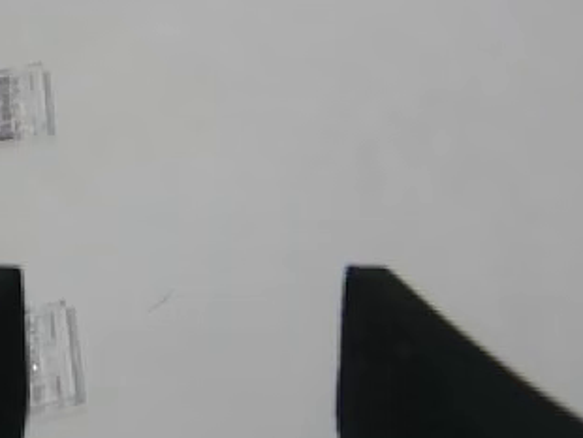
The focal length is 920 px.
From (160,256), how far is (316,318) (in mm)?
61

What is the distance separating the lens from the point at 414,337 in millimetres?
101

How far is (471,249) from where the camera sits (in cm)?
36.1

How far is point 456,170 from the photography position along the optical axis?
38.1 cm

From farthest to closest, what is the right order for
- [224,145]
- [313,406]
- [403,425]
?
[224,145]
[313,406]
[403,425]

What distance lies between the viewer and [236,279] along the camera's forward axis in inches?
13.35

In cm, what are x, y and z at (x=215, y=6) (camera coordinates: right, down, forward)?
(-3.5, -10.0, 42.4)

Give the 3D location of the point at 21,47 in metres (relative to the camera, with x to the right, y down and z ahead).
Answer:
(-0.120, -0.076, 0.396)

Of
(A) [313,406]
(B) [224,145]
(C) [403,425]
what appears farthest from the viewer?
(B) [224,145]

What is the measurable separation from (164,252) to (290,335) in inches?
2.19

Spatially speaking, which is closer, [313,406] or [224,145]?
[313,406]

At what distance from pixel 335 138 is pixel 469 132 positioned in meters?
0.056

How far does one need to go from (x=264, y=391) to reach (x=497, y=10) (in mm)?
224

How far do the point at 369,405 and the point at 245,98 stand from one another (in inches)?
11.43

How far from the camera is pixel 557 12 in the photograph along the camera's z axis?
1.443 feet

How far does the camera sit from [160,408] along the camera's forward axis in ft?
1.010

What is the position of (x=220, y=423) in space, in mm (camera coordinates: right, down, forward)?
(-24, 67, 308)

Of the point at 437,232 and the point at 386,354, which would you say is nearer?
the point at 386,354

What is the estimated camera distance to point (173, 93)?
38.9 cm

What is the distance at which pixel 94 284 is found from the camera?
0.330m

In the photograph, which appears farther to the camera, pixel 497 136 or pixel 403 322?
pixel 497 136

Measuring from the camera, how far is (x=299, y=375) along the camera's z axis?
0.322 metres
